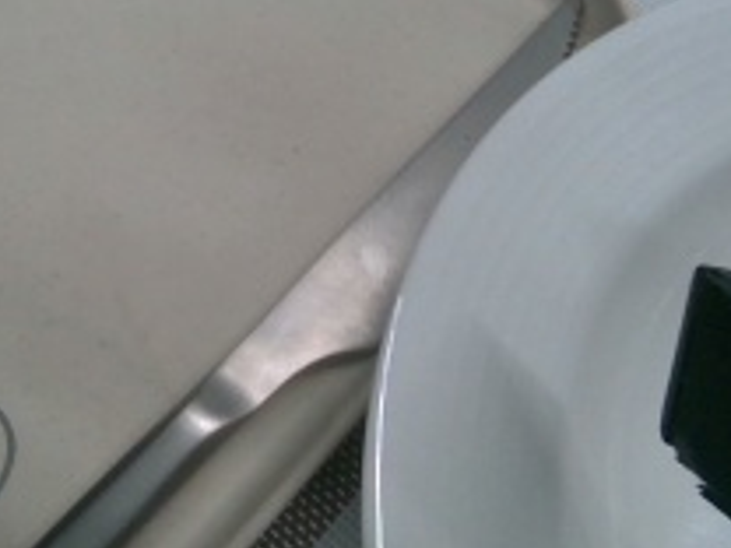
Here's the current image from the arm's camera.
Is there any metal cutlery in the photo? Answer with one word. Yes
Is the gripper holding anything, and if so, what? Nothing that can be seen
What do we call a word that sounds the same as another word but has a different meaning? It is called a homophone.
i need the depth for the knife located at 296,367 around 0.146 m
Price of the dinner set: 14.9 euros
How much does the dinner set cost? 14.9 euros
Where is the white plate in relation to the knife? The white plate is next to the knife and covers part of its blade.
